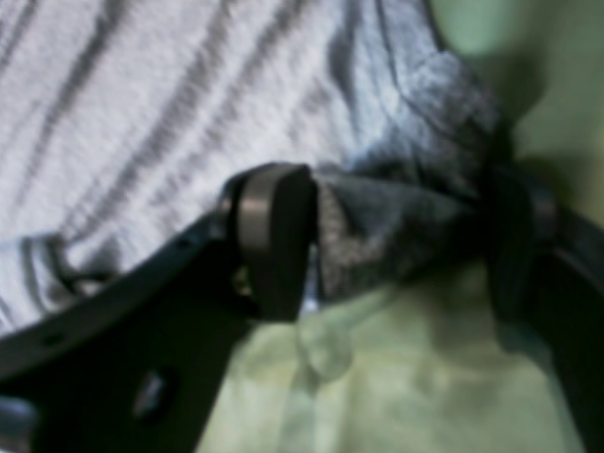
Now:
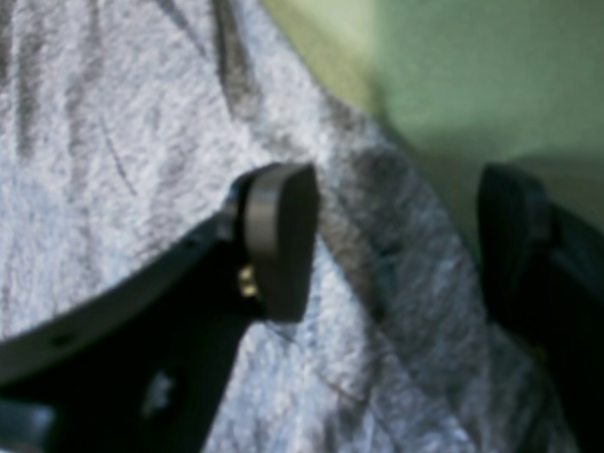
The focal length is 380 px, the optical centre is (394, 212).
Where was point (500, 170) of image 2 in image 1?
on the gripper
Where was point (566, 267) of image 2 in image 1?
on the gripper
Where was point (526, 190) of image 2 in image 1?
on the gripper
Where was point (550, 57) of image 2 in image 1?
out of view
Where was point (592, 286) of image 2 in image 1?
on the gripper
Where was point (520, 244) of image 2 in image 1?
on the gripper
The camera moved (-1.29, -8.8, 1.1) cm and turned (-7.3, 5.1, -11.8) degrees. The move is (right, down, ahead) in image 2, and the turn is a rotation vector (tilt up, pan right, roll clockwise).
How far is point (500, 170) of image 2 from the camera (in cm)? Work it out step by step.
Match in image 1: it moves with the camera, so can't triangulate
Depth ≈ 9.1 cm
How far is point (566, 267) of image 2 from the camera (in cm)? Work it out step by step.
Match in image 1: it moves with the camera, so can't triangulate
Depth ≈ 7.0 cm
